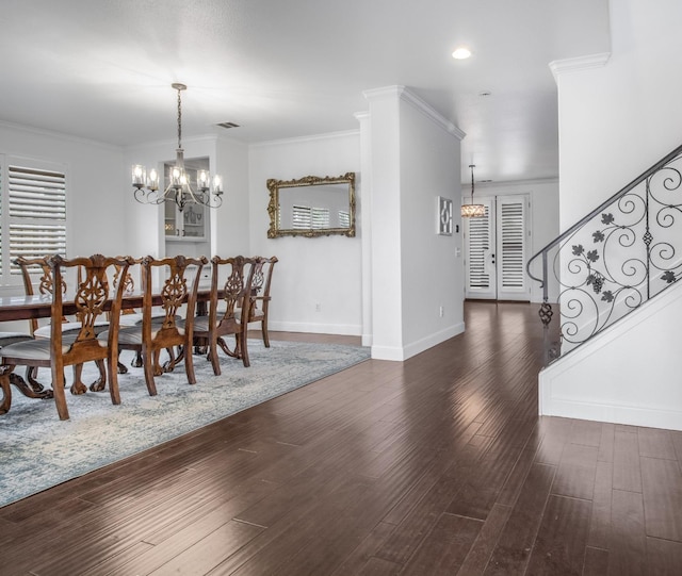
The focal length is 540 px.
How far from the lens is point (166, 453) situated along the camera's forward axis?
2771mm

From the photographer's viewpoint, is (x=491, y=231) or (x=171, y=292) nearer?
(x=171, y=292)

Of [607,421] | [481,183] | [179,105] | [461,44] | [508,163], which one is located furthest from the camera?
[481,183]

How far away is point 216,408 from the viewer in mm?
3566

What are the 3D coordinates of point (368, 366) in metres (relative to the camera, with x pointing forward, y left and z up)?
(4.95, -0.25, -0.72)

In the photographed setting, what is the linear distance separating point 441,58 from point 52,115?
4.21 metres

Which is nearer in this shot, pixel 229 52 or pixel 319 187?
pixel 229 52

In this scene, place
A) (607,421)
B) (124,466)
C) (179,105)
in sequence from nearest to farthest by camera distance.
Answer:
(124,466) < (607,421) < (179,105)

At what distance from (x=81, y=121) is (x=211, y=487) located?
5.26 meters

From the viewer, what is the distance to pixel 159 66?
4.40 meters

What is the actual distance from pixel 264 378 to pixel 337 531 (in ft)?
8.39

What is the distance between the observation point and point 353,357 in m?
5.34

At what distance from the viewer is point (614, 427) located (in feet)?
10.3

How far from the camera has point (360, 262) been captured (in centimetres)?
686

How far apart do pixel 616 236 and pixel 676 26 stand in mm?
1559

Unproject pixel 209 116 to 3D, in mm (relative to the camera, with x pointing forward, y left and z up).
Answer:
(6004, 1451, 1892)

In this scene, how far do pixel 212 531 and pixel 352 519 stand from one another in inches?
19.9

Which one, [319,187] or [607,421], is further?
[319,187]

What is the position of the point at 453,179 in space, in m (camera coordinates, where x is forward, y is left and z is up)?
(6.77, -1.40, 1.35)

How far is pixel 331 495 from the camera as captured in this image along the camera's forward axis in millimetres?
2234

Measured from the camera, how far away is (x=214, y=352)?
177 inches

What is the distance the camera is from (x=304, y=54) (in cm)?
417

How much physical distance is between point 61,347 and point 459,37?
3372 millimetres
